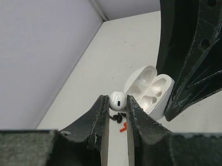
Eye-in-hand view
How far does the spot at (x=100, y=16) lie from the point of view of this shot (m)? Format: JSON
Answer: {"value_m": 0.912}
How far does the spot at (x=188, y=108) lie from the point of view of this shot (m)? Format: JSON
Answer: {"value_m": 0.413}
How far does the white earbud at (x=118, y=100) lie from the point of view of this shot (m)? Format: JSON
Answer: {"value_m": 0.144}
How far does the spot at (x=92, y=118) lie from the point of view of this shot (m)? Format: JSON
Answer: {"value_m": 0.097}
How far does the spot at (x=159, y=52) lie from the point of view of this shot (m)? Format: JSON
Answer: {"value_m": 0.190}
